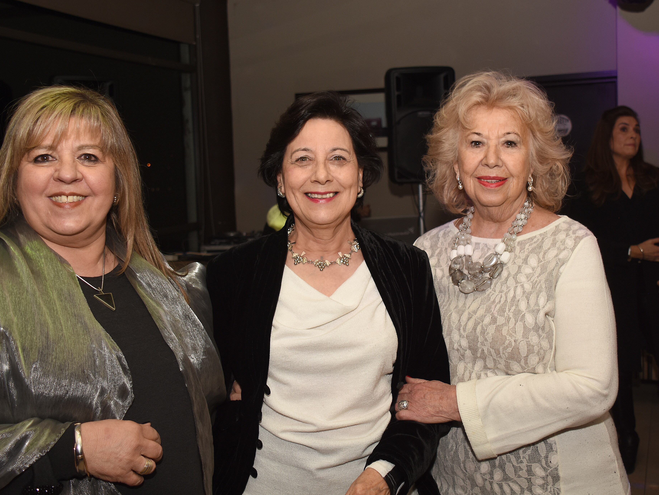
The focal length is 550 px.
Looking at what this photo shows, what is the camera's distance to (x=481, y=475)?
5.43ft

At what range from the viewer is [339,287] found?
168 cm

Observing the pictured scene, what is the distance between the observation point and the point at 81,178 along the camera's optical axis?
1.38 metres

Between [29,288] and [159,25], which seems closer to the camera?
[29,288]

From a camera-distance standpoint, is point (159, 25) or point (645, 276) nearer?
point (645, 276)

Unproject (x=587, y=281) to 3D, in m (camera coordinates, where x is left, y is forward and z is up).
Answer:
(-0.69, 1.49, -0.09)

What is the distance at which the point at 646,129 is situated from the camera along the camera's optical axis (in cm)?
494

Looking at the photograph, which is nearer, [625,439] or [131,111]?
[625,439]

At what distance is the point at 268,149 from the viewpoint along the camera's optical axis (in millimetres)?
1778

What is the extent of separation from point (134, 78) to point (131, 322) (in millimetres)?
4773

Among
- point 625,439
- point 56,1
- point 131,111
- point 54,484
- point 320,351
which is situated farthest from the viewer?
point 131,111

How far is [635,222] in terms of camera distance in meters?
3.65

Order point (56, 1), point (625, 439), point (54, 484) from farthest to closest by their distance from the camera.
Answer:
point (56, 1) > point (625, 439) > point (54, 484)

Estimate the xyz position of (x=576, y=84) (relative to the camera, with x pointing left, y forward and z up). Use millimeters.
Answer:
(-2619, 5894, 1725)

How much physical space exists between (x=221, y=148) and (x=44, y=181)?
5.44 meters

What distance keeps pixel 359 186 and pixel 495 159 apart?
435mm

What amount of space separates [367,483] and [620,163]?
3.15 m

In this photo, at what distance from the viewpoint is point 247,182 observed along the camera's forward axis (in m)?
6.96

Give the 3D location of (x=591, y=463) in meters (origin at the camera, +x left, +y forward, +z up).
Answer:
(-0.74, 1.57, -0.61)

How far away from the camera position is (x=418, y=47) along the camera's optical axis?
20.6ft

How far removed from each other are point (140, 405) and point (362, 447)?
63 cm

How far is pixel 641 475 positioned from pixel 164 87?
5505 millimetres

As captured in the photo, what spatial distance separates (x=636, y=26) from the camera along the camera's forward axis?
16.2ft
